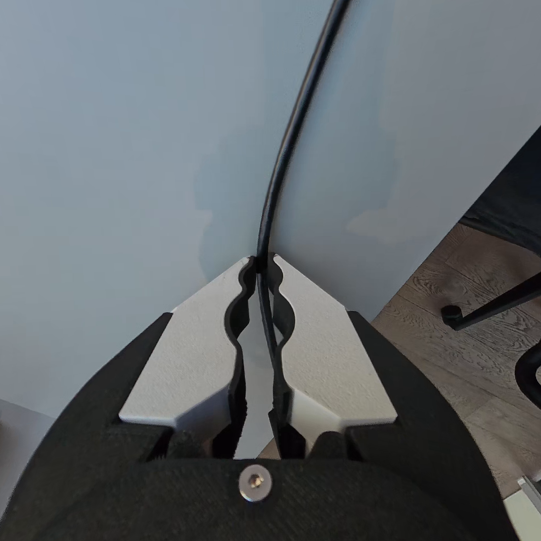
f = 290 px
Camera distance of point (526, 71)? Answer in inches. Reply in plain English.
From the viewpoint of this photo, point (526, 71) is 4.8 in away.
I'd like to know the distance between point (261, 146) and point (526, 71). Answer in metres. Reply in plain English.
As the crow flies, point (261, 146) to point (526, 71) is 0.111 m.
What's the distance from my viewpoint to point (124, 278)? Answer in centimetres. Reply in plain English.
The distance between the lens and point (124, 278) is 16.2 cm.
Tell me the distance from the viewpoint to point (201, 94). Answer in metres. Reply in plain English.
Point (201, 94) is at a depth of 0.127 m.
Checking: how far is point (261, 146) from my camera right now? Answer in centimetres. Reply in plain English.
Seen from the camera, point (261, 146) lies at a depth of 13.4 cm.
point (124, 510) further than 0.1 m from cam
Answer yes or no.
no
